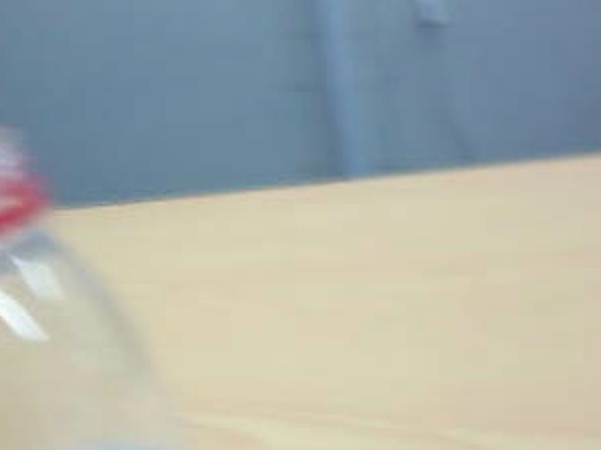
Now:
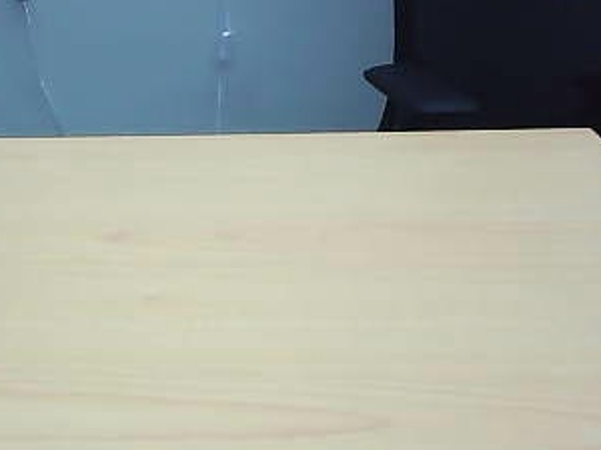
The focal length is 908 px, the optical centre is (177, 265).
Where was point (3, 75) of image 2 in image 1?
[409, 103]
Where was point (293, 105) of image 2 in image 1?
out of view
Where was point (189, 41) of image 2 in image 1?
out of view
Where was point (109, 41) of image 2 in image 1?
[522, 54]
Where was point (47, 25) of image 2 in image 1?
[454, 47]
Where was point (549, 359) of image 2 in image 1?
out of view
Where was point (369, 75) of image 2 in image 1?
out of view
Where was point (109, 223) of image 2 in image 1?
out of view
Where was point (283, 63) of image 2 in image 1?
out of view
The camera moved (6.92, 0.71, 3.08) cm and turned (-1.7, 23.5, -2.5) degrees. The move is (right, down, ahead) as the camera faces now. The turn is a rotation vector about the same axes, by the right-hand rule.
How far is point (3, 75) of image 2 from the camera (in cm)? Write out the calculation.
Same point in image 1: (409, 103)
Lens distortion: small
With the camera's turn undone = (409, 103) rotated by (1.7, -23.5, 2.5) degrees = (38, 80)
Parallax in x = 38 - 3 = 35 px
Pixels from centre = 38 - 177 = -139 px
Depth = (focal length · move right - pixels from centre · move ahead) / parallax = (908 · 6.92 - (-139) · 3.08) / 35 = (6283.36 - (-428.12)) / 35 = 6711.48 / 35 = 191.8 cm
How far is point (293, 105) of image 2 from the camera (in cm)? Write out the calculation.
Same point in image 1: out of view, so can't triangulate
Estimated depth ≈ 190.5 cm
